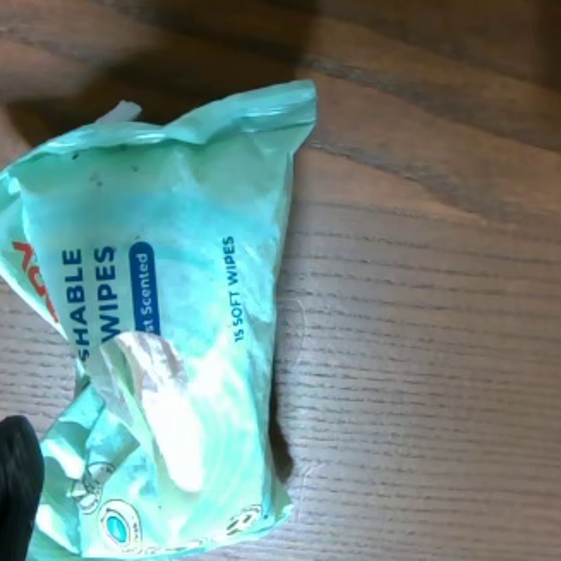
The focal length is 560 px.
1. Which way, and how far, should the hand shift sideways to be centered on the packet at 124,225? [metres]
0.034 metres to the left.
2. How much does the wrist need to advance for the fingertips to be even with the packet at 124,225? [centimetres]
2.5 centimetres.
